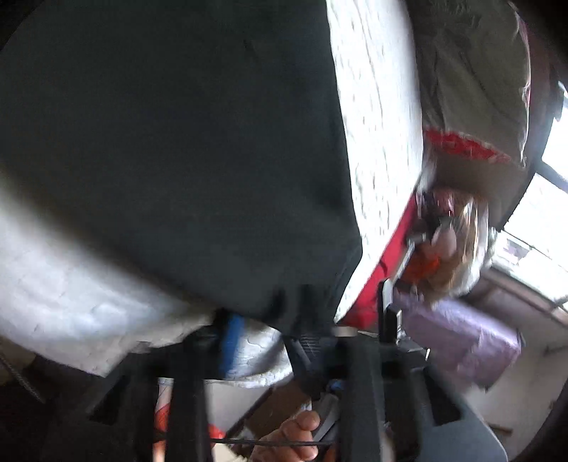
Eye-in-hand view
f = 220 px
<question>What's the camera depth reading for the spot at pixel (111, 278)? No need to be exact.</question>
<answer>67 mm.</answer>
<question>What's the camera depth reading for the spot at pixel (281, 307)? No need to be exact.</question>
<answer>122 mm.</answer>
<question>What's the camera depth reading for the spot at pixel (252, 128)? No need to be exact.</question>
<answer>78 mm.</answer>
